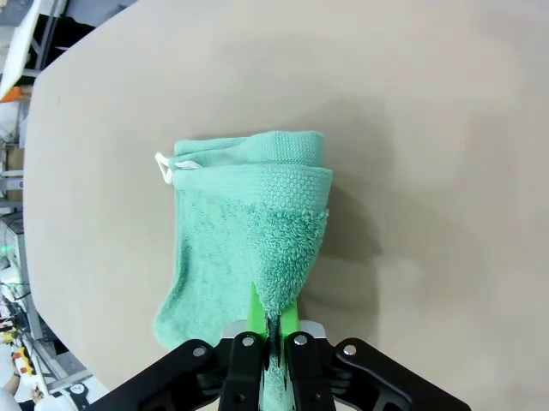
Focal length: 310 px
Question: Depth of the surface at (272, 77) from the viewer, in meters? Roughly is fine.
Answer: Looks like 0.21 metres.

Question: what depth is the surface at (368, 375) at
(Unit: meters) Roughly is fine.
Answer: Approximately 0.08 metres.

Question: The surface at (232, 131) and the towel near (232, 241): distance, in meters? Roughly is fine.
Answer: My estimate is 0.09 metres.

